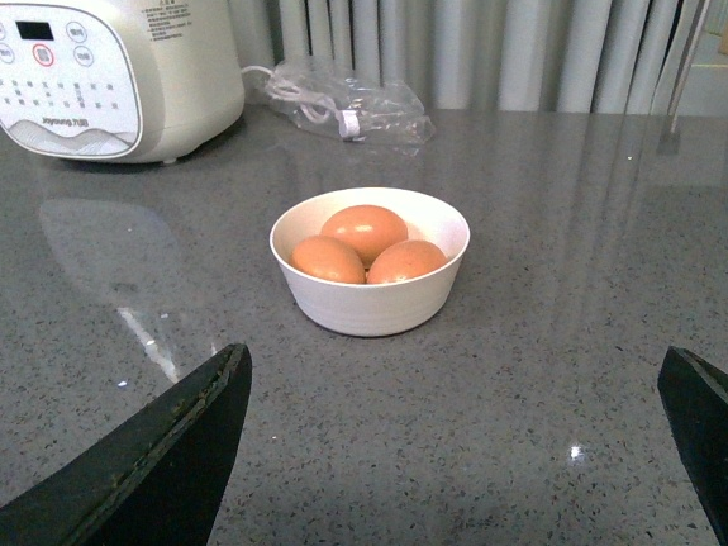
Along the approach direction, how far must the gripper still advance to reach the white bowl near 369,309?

Looks like 0.14 m.

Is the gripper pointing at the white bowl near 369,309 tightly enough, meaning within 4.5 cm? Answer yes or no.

No

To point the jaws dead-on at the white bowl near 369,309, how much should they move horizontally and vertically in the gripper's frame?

The gripper should go 0.03 m left and 0.09 m down.

